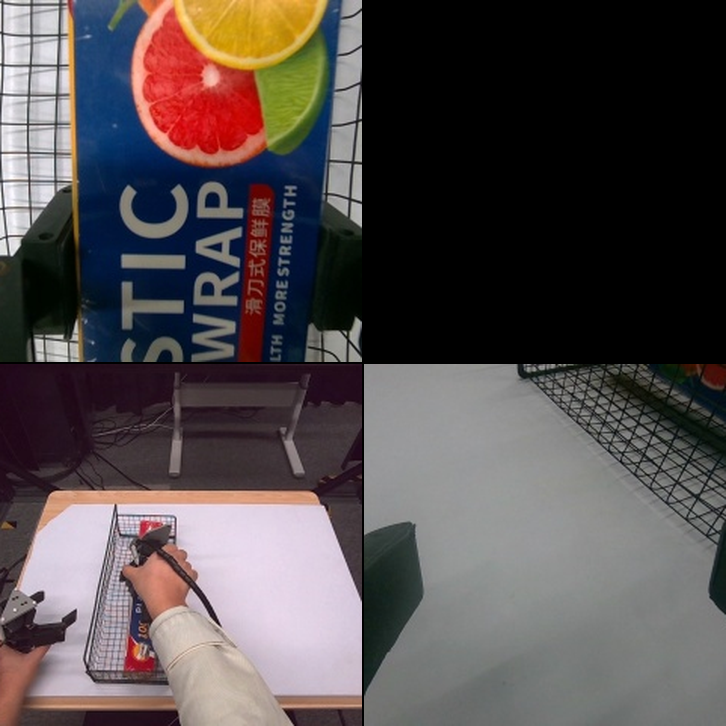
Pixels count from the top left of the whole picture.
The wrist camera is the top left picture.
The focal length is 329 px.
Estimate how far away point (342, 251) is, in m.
0.068
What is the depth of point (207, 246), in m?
0.066
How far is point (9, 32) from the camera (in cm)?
15.4
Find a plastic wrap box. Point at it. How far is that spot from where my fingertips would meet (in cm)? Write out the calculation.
Where the fingertips would meet: at (179, 199), depth: about 11.2 cm
Plastic wrap box: at (199, 226), depth: about 6.5 cm
Forward = object depth - fingertip depth = 6.5 - 11.2 = -4.7 cm
Right of the fingertips: about 0.0 cm
Down from the fingertips: about 0.3 cm
Distance = sqrt(forward^2 + right^2 + down^2) = sqrt((-4.7)^2 + 0.0^2 + 0.3^2) = 4.7 cm
